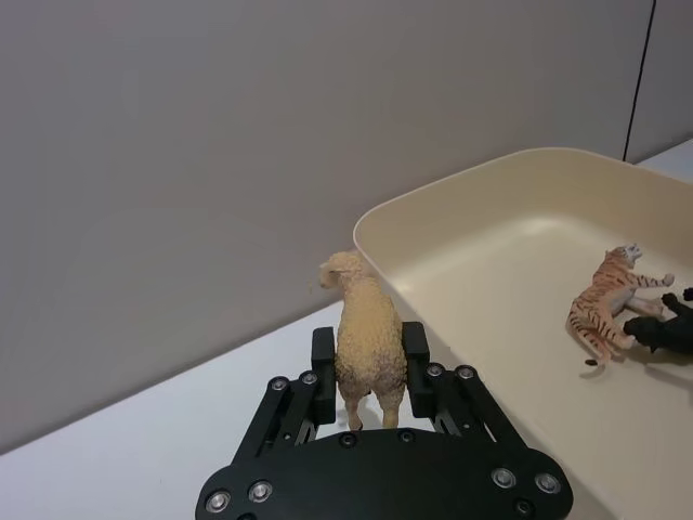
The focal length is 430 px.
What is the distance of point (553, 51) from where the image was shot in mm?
383

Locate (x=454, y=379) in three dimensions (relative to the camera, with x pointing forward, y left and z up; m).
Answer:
(0.153, -0.038, -0.045)

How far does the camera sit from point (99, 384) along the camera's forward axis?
33.1 centimetres

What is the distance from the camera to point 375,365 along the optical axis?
15.9 centimetres

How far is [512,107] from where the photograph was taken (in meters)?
0.39

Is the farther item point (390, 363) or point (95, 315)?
point (95, 315)

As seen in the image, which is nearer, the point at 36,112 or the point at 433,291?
the point at 36,112

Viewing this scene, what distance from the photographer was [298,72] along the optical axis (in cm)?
29.0

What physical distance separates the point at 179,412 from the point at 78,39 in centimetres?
25.8

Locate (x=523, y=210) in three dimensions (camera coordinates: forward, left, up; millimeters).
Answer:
(428, -176, 43)

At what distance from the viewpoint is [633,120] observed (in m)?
0.48

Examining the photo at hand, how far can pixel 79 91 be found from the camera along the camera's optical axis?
0.784 ft

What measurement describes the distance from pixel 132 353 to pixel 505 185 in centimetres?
35.9

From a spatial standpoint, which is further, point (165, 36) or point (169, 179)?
point (169, 179)

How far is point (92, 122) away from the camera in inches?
9.80

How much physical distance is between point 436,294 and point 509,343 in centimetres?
7.6

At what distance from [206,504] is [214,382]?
0.26 metres

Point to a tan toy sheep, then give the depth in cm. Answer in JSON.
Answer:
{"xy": [365, 345], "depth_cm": 16.2}
